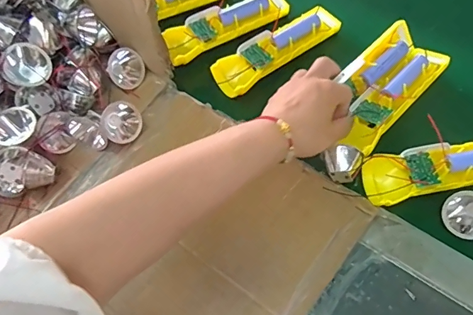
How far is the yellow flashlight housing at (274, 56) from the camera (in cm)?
48.2
